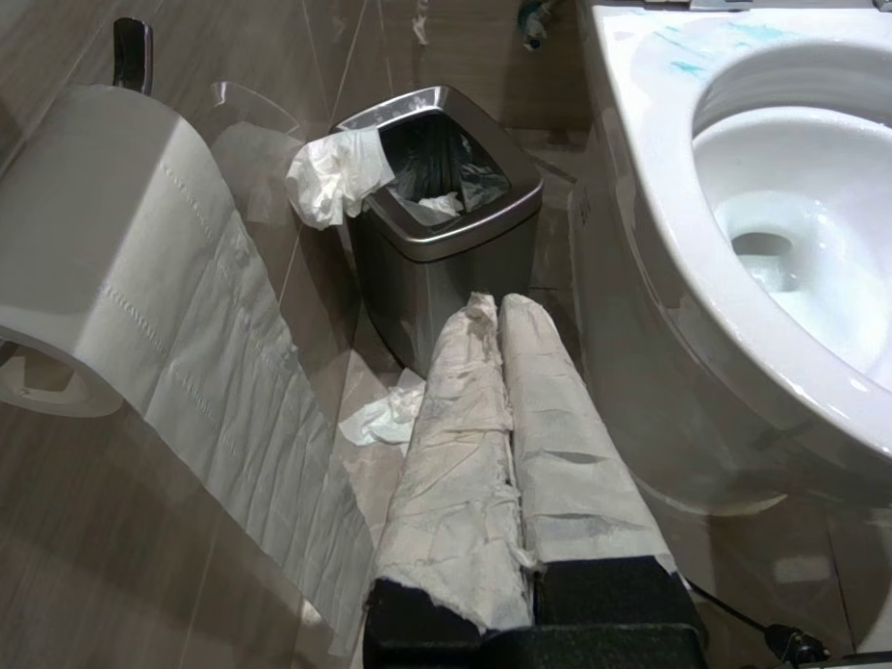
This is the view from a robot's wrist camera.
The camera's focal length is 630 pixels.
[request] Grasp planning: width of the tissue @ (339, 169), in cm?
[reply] approx. 10.7 cm
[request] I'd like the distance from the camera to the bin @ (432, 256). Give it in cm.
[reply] approx. 64.2 cm
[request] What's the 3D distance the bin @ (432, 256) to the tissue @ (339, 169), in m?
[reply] approx. 0.136 m
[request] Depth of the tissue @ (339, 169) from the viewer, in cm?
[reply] approx. 65.8 cm
